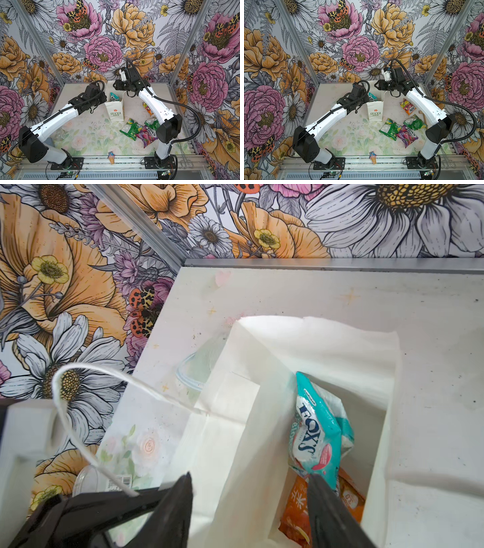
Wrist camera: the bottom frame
1. Which way should I jog the tool to line it up with the teal packet at [316, 427], left or right?
Right.
2. What forward distance along the gripper's axis separates the fingertips from the teal packet at [316, 427]?
Approx. 12.7 centimetres.
